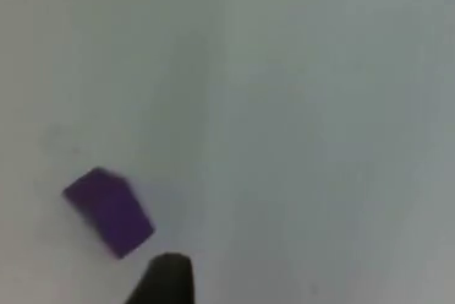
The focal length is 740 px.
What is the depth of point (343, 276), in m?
0.467
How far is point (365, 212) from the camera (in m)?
0.493
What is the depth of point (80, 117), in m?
0.507
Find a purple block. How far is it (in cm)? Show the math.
Location: (108, 211)
Edge pixels: (84, 175), (141, 243)
Size in pixels = sqrt((141 - 84)**2 + (243 - 175)**2) = 89 px
True size ~ 5.8 cm
Distance from the camera = focal length * true size / size in pixels = 740 * 5.8 / 89 = 48.2 cm
